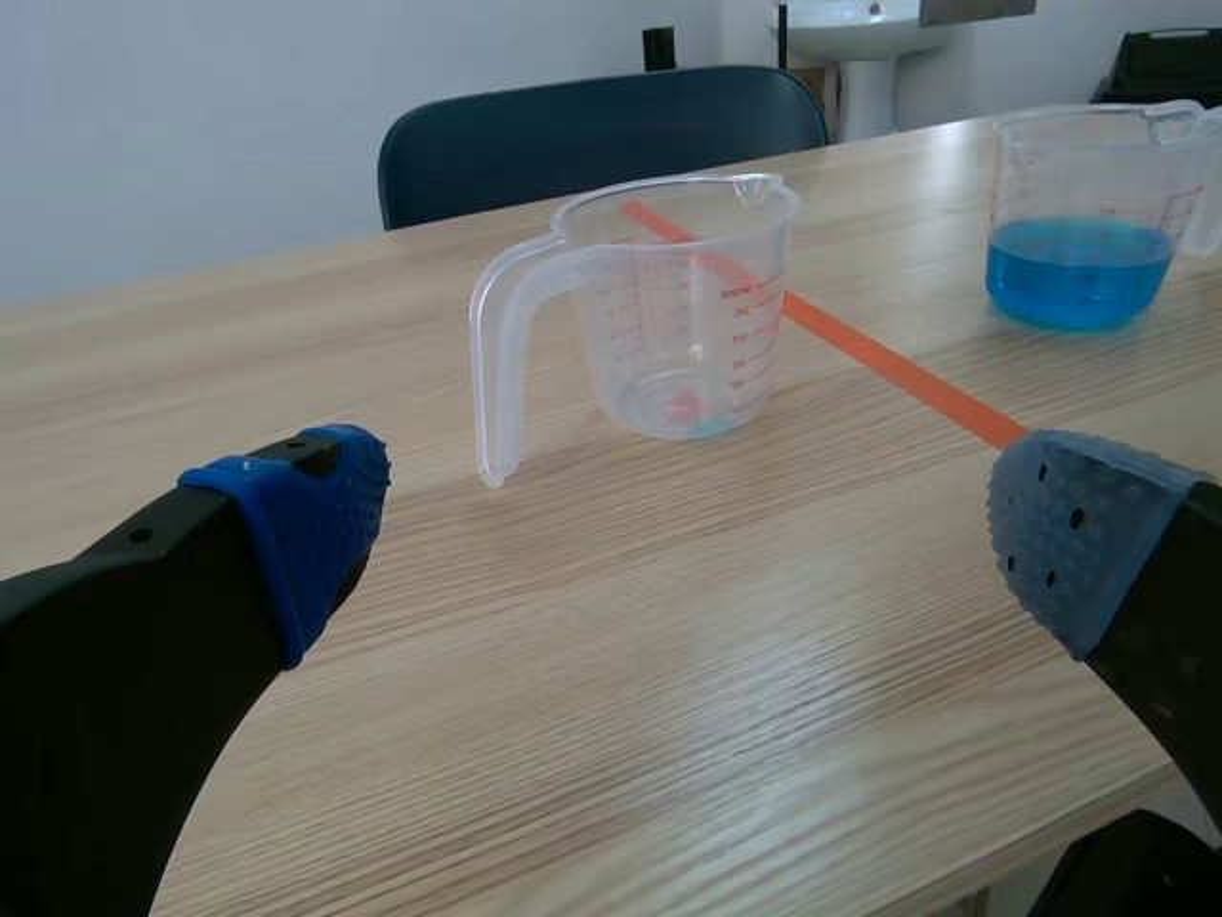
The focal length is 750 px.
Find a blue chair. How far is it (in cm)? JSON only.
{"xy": [594, 134], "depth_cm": 70.9}
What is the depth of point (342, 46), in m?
1.396
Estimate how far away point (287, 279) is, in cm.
53.1
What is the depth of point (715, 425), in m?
0.306
